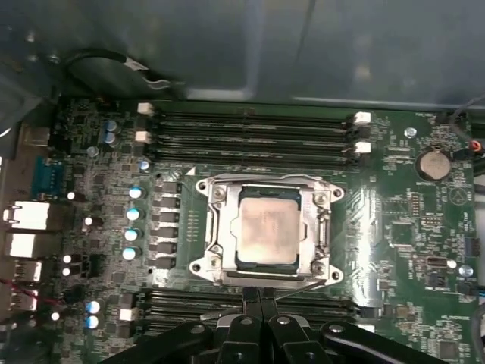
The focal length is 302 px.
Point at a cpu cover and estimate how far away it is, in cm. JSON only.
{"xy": [218, 226], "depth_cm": 20.3}
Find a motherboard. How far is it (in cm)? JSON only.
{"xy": [394, 226], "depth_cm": 20.5}
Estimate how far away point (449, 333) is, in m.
0.196
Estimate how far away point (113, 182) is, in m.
0.213
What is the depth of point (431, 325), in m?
0.197
